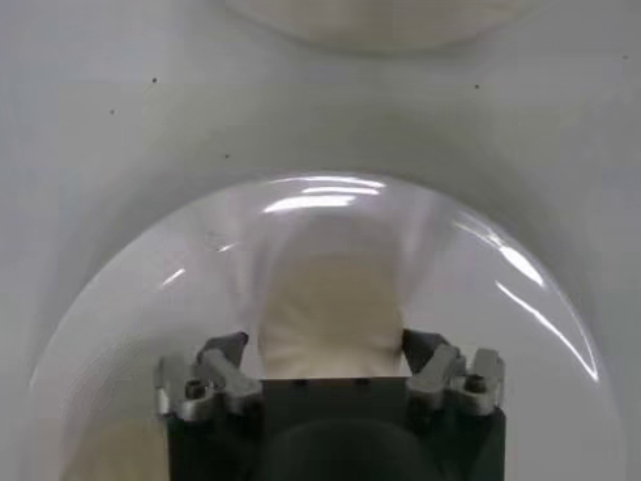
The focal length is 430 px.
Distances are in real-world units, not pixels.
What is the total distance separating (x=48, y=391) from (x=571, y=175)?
0.318 meters

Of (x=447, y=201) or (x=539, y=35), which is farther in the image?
(x=539, y=35)

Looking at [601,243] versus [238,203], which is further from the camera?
[601,243]

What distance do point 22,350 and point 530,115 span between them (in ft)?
1.075

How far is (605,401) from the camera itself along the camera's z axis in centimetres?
23.5

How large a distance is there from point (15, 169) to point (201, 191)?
0.106 m

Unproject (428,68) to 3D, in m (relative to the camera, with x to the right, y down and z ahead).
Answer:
(0.065, -0.103, 0.261)

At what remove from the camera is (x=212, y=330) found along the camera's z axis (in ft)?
0.784

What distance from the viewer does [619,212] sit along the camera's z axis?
26.6 cm

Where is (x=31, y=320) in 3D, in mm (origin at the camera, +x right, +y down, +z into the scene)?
(-163, 45, 237)

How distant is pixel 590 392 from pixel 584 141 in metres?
0.148

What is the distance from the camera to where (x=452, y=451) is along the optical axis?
0.134 meters

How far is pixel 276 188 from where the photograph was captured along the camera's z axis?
8.86 inches

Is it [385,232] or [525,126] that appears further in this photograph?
[525,126]

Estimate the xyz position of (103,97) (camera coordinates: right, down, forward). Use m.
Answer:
(-0.125, -0.082, 0.245)

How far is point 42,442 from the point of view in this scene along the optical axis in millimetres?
213

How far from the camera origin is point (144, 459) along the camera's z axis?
20.8 cm

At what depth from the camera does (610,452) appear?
23.7 centimetres

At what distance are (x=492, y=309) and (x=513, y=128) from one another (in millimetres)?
110

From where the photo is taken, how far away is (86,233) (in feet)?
0.793

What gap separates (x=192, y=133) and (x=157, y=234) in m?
0.066
